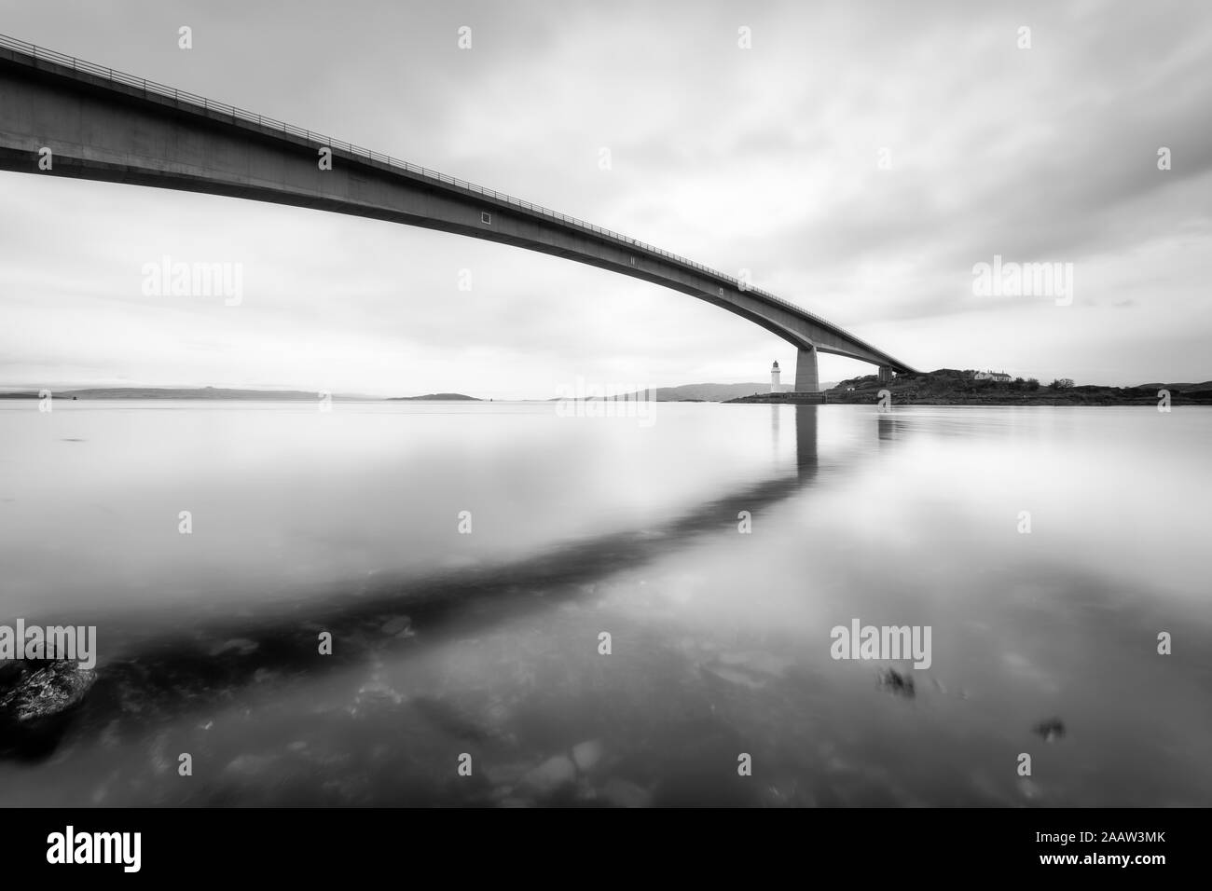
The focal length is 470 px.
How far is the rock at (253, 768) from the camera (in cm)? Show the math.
Opposite edges: (223, 767), (273, 764)
Physical span: about 37.6 cm
Apparent span = sqrt((273 - 223)^2 + (767 - 764)^2) = 50 px
Depth = focal length * physical span / apparent span = 470 * 37.6 / 50 = 353.4 cm
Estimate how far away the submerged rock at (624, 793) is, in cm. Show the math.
Opposite edges: (604, 792), (651, 795)
Physical span: about 32.7 cm
Apparent span = sqrt((651 - 604)^2 + (795 - 792)^2) = 47 px
Depth = focal length * physical span / apparent span = 470 * 32.7 / 47 = 327.0 cm
